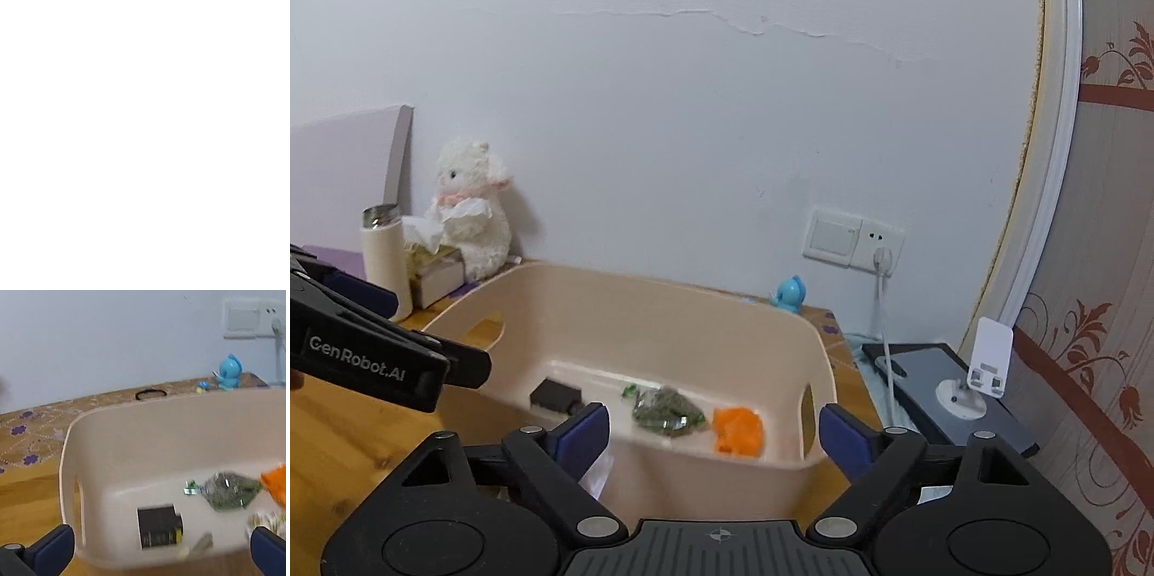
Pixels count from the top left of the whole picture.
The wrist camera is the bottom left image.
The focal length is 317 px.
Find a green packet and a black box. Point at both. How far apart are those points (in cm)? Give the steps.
Green packet: pixel (229, 490), depth ≈ 36.9 cm
Black box: pixel (160, 527), depth ≈ 31.6 cm
Gap in the image plane ≈ 8.7 cm
Depth gap = 36.9 - 31.6 = 5.3 cm
Distance = sqrt(gap in the image plane^2 + depth gap^2) = sqrt(8.7^2 + 5.3^2) = 10.2 cm
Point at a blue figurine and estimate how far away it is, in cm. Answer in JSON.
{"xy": [229, 372], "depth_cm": 61.4}
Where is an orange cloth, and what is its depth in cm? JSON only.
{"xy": [285, 484], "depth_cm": 37.4}
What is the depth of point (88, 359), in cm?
59.0
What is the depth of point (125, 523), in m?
0.36
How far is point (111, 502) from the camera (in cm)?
38.1
